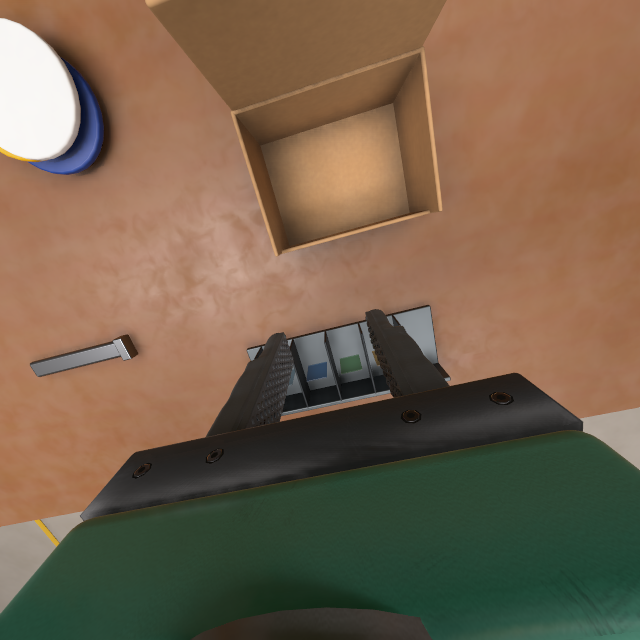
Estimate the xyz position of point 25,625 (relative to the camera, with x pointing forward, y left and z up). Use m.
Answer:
(0.043, 0.047, -0.049)

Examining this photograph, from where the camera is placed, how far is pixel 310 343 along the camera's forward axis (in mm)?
407

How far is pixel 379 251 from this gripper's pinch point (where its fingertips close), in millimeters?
225

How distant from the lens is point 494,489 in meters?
0.04

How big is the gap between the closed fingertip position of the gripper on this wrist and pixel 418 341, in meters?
0.26

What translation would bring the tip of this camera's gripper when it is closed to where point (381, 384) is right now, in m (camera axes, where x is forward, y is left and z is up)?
(0.213, -0.085, -0.083)

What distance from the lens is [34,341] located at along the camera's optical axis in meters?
0.42

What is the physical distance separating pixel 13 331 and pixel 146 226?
0.29 meters

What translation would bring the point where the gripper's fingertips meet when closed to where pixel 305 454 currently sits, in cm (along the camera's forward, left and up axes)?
(-12.3, 0.9, -1.9)

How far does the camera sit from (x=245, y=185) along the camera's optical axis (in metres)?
0.35

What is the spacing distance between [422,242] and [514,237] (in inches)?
4.75

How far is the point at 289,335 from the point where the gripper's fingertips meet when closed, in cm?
23.3

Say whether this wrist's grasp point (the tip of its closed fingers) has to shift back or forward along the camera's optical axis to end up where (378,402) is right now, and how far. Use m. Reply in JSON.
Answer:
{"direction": "back", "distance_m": 0.113}

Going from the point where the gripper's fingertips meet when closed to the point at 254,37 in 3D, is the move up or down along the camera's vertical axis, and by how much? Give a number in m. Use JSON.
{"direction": "up", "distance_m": 0.179}

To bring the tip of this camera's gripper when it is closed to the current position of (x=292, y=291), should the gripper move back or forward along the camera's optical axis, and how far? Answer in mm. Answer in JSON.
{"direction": "forward", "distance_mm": 205}

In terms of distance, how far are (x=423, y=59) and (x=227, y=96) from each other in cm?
16.2

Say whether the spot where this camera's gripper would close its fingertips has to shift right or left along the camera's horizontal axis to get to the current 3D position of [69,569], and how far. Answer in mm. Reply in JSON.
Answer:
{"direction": "left", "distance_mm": 52}

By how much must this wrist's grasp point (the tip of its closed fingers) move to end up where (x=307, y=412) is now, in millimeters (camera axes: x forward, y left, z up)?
(271, 27, -144)

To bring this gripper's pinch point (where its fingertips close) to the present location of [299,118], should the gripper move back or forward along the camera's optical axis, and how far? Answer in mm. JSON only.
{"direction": "forward", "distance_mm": 97}

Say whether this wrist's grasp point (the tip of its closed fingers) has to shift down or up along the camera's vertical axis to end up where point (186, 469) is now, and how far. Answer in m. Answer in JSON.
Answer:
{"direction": "down", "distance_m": 0.025}
